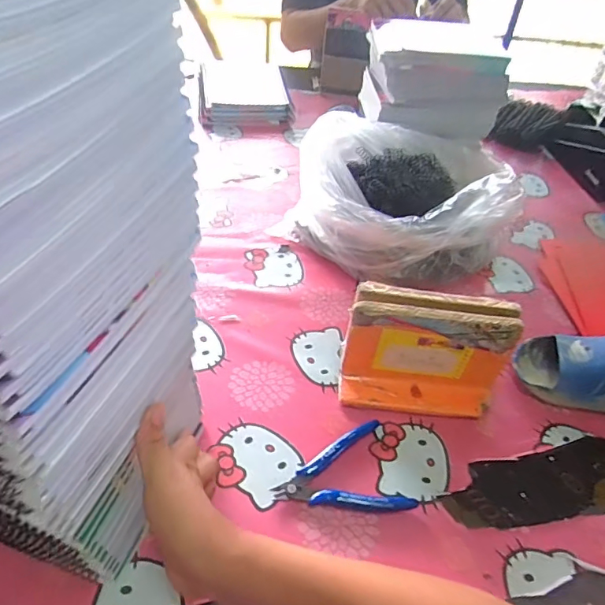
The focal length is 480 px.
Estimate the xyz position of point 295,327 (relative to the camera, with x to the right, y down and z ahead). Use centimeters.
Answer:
(-0.8, 2.9, 56.3)

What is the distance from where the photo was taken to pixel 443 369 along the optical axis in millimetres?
478

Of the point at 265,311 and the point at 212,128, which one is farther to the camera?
the point at 212,128

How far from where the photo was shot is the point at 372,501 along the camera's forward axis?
16.16 inches

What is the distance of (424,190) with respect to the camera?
0.602m

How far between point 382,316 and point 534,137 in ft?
2.343

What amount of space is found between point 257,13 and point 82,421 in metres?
1.698

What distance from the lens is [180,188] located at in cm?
25.6

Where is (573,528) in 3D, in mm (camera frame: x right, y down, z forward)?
(239, 199, 422)

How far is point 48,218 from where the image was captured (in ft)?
0.550

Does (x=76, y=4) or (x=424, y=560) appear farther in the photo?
(x=424, y=560)

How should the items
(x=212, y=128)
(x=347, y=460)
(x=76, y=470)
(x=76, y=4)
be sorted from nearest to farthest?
(x=76, y=4)
(x=76, y=470)
(x=347, y=460)
(x=212, y=128)

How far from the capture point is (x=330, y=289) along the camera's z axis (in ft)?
2.005

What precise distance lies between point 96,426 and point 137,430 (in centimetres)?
6.2

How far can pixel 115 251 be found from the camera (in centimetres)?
21.6

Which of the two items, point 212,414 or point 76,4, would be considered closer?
point 76,4

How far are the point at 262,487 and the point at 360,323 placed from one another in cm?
17.3

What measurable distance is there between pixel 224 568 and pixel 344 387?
23.4cm

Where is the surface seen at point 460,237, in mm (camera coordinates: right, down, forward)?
(197, -81, 594)

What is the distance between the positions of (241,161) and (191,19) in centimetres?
99.9

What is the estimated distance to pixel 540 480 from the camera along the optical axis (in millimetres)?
451

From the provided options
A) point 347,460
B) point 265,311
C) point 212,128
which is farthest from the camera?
point 212,128

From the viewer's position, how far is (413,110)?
2.493 feet
